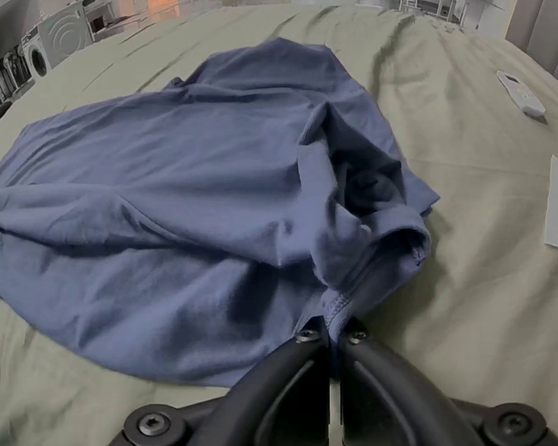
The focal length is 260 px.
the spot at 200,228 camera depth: 150 mm
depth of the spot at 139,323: 132 mm
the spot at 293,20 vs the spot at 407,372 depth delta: 395 mm
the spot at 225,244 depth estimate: 142 mm
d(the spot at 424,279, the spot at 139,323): 171 mm
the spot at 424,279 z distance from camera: 133 mm
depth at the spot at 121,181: 198 mm
